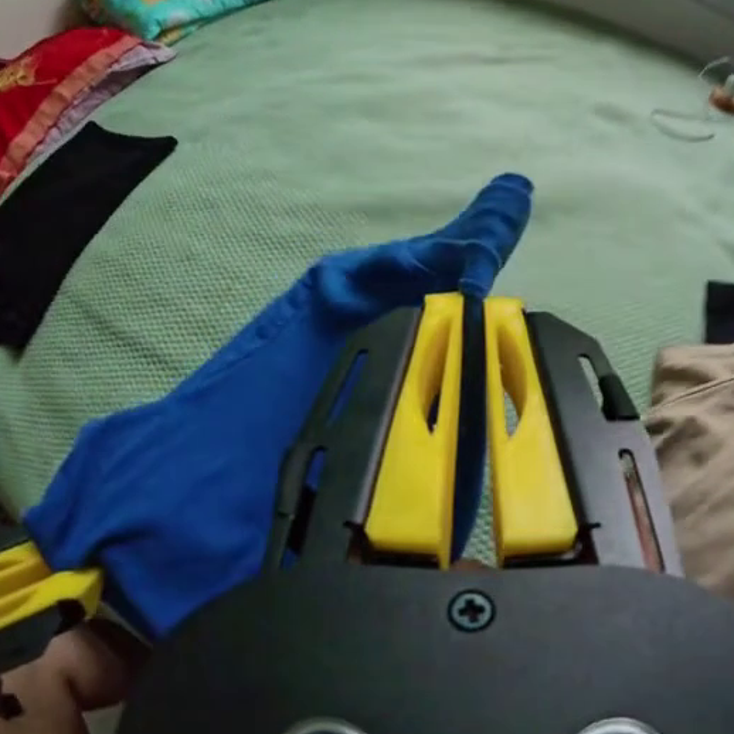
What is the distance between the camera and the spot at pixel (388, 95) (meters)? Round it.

It's about 0.53 m away.

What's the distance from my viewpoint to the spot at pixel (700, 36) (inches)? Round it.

Close to 26 in.

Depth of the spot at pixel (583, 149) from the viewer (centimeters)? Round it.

Depth: 47 cm.

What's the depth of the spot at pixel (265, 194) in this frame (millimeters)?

It's 443 mm away.

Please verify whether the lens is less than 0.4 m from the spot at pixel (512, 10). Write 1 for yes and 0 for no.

0

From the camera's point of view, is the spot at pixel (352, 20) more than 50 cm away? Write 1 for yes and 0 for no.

1

